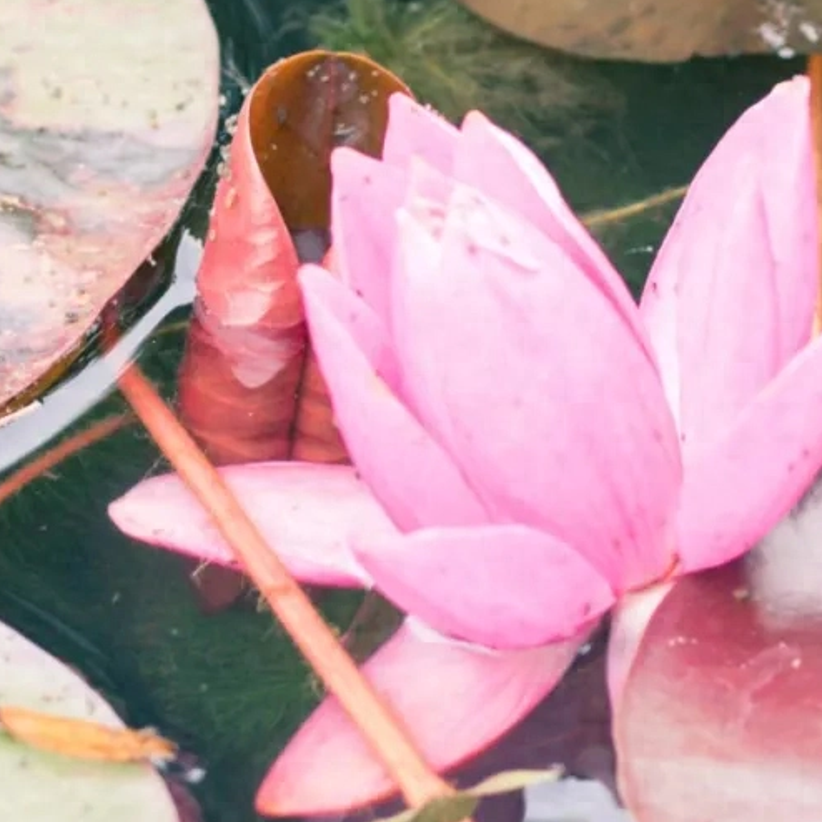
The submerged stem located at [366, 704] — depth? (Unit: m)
approximately 0.355m
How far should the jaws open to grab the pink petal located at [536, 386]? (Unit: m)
approximately 0.032m
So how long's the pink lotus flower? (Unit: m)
approximately 0.137m
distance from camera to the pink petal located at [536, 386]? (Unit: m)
approximately 0.326m
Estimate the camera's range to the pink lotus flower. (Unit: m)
approximately 0.328m
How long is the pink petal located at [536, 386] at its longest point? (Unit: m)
approximately 0.065m
